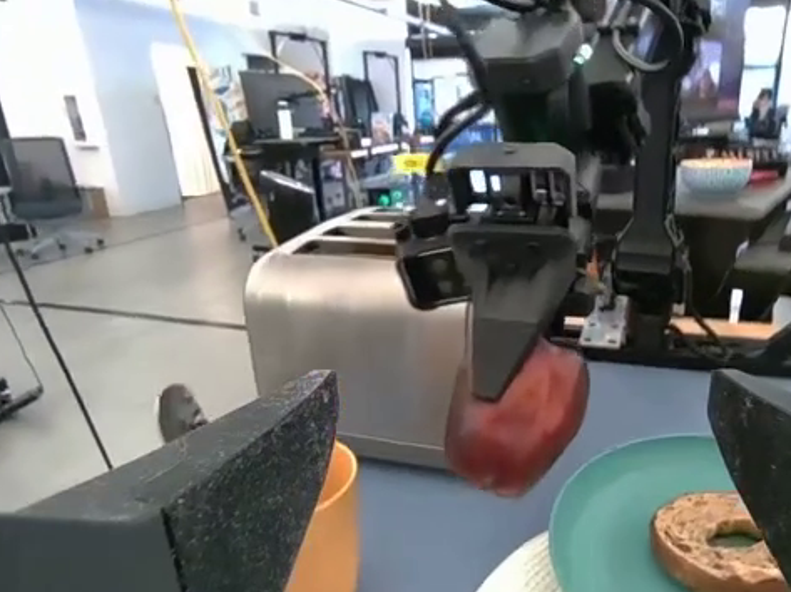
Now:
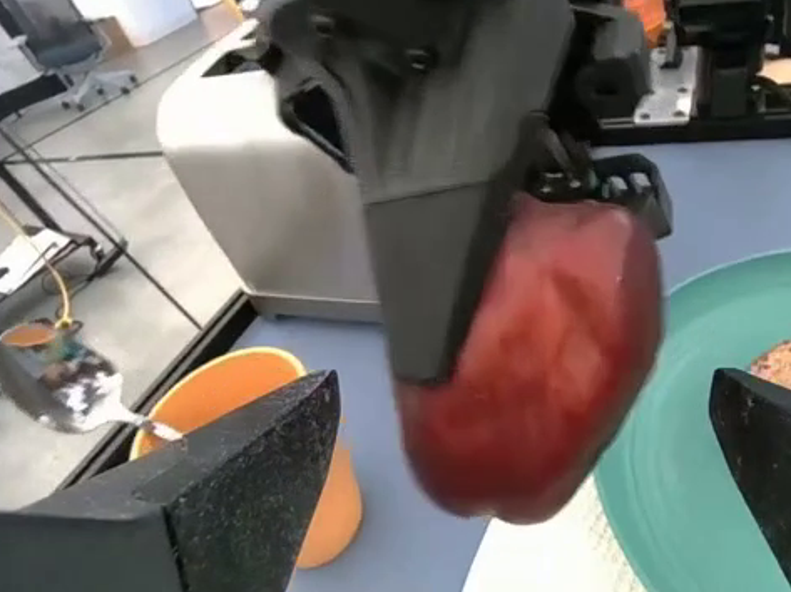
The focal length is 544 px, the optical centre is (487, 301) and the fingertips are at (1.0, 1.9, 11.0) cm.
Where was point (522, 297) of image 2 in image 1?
[537, 376]
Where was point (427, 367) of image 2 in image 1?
[492, 392]
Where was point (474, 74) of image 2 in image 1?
[539, 281]
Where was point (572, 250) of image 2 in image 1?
[559, 362]
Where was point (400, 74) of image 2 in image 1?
[497, 272]
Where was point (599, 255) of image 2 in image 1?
[569, 367]
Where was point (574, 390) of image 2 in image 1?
[549, 423]
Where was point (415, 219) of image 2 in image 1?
[500, 331]
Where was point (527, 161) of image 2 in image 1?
[551, 322]
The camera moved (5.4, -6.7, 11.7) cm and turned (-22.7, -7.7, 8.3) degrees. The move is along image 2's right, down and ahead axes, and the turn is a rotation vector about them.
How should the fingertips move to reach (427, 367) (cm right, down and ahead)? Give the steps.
Same point in image 1: (492, 392)
Lens distortion: small
Without the rotation = (492, 392) rotated by (22.7, 7.7, -8.3) degrees = (564, 166)
Parallax in y = 166 - 367 = -201 px
Pixels from centre = 166 - 301 = -135 px
Depth = (focal length * move down - pixels from centre * move ahead) / parallax = (544 * (-6.7) - (-135) * 11.7) / (-201) = (-3644.8 - (-1579.5)) / (-201) = -2065.3 / (-201) = 10.3 cm
Right of the camera = (x - centre x) * depth / focal length = (427 - 487) * 10.3 / 544 = -1.1 cm
Down from the camera = (y - centre y) * depth / focal length = (367 - 301) * 10.3 / 544 = 1.2 cm
Offset = (right, down, depth) - fingertips = (-1.1, 1.2, 10.3) - (1.0, 1.9, 11.0) = (-2.1, -0.7, -0.7) cm
If I closed now, would that point be between the fingertips? maybe
